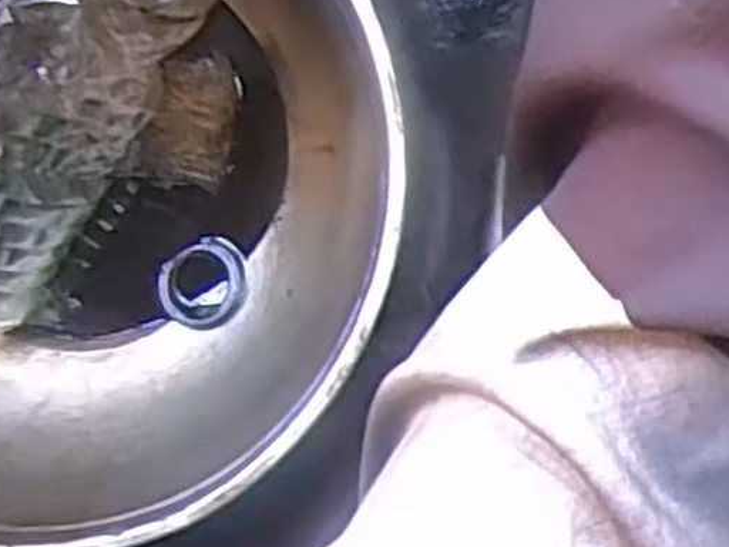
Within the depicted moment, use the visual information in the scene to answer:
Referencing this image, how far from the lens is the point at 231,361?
43.4 centimetres

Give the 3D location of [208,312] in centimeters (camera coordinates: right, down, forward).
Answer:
(-6.2, 1.6, 44.4)

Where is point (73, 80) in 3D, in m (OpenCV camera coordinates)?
(-0.096, -0.063, 0.373)

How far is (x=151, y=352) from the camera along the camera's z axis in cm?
44.6

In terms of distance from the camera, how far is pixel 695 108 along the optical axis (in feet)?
0.516

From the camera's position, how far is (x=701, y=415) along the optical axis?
173 millimetres

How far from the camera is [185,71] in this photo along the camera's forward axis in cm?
42.4

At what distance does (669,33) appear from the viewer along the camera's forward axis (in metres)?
0.157

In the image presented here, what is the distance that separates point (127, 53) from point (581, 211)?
8.53 inches

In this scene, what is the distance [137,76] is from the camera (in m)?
0.368

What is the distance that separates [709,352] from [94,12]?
0.790 feet

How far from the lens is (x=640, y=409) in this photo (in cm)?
17.3

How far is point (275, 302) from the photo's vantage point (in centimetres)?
43.5

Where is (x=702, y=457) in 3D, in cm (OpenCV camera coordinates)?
(5.3, 2.9, 17.6)

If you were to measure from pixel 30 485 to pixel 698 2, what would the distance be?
31.5 cm
